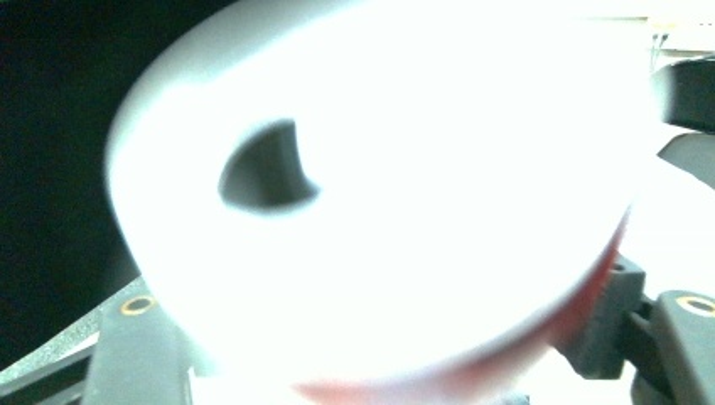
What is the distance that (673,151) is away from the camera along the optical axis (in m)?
0.967

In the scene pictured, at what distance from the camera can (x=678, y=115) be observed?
724mm

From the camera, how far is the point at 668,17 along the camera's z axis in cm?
103.2

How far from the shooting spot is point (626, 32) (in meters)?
1.100

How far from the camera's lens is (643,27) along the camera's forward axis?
1076 mm

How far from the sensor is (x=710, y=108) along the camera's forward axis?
2.199 feet
